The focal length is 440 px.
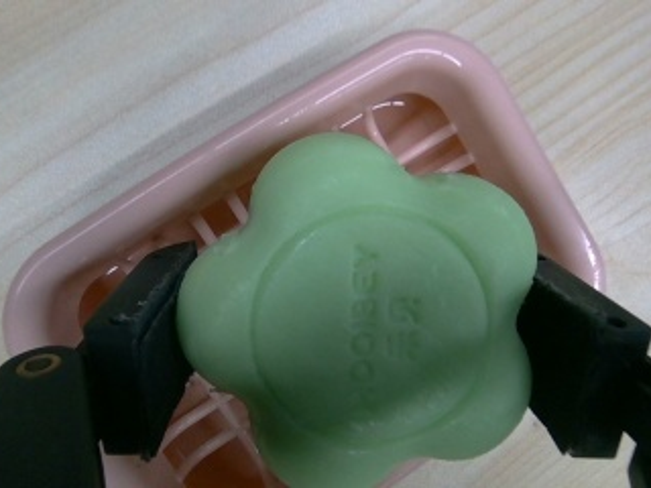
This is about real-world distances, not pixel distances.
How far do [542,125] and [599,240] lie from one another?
4.1 centimetres

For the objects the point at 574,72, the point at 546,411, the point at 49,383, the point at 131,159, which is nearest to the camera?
the point at 49,383

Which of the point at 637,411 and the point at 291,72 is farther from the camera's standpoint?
the point at 291,72

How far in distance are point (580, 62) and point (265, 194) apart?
12.2cm

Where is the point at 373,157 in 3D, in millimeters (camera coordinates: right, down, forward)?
(8, -14, 74)

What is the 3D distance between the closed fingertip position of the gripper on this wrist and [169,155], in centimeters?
5.8

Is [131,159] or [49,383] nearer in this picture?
[49,383]

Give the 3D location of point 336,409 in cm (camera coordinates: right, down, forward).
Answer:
(0.2, 2.8, 7.4)

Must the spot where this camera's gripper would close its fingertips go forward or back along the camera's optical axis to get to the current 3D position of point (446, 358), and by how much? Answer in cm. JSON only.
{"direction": "back", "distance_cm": 4.0}

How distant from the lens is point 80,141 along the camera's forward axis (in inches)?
4.61

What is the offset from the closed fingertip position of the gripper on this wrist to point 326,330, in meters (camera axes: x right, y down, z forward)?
(-0.004, 0.006, -0.042)

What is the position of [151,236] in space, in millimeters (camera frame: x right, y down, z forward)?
(-37, -2, 92)

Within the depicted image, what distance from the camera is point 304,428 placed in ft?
0.243

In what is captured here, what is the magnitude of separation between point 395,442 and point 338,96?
0.071 meters

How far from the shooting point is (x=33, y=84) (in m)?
0.115

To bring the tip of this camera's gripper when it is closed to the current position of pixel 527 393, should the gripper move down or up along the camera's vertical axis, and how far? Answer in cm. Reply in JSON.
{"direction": "down", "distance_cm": 2.0}

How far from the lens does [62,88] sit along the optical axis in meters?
0.116

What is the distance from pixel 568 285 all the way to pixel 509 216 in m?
0.018

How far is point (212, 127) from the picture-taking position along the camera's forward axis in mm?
123

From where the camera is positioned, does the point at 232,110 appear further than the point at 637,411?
Yes

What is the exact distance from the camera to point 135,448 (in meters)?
0.069

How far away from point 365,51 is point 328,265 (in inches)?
2.19

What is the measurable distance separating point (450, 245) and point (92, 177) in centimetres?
9.8

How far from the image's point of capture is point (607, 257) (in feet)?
0.471

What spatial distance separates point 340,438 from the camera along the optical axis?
74mm

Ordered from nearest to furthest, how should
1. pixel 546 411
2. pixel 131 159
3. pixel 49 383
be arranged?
pixel 49 383, pixel 546 411, pixel 131 159

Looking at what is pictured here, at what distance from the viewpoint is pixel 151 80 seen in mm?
120
